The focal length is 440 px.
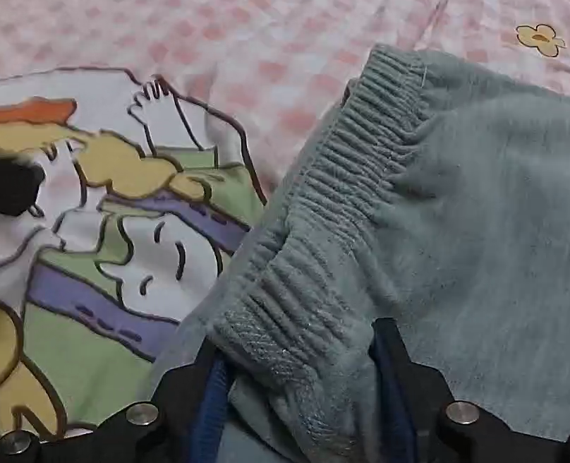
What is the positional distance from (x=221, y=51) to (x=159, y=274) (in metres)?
0.184

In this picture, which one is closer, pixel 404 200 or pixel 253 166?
pixel 404 200

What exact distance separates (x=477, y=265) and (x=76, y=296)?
12.9cm

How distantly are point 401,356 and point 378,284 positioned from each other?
0.024 m

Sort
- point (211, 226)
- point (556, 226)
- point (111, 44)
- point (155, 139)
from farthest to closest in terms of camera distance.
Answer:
1. point (111, 44)
2. point (155, 139)
3. point (211, 226)
4. point (556, 226)

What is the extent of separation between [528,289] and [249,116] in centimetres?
16.0

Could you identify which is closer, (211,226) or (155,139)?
(211,226)

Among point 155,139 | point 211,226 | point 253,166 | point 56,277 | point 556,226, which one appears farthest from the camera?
point 155,139

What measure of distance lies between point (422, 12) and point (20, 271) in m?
0.346

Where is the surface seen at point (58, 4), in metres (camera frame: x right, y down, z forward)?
(-0.235, -0.229, 0.356)

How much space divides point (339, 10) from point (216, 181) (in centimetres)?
22.3

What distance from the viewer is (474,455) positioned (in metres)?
0.062

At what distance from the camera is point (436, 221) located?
120mm

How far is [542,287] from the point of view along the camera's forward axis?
0.109 meters

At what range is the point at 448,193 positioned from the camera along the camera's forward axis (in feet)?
0.402

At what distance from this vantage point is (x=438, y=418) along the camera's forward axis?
0.243 feet

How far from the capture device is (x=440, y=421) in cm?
7.2

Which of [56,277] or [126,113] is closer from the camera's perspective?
[56,277]

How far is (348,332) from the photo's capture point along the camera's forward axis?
10.0 centimetres

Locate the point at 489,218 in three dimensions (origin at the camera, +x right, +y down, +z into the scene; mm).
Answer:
(61, -4, 119)

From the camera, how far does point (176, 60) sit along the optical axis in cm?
27.5

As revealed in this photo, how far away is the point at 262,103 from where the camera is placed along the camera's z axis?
0.230 m

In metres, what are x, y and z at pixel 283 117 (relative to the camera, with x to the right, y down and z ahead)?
(-0.001, -0.060, 0.224)
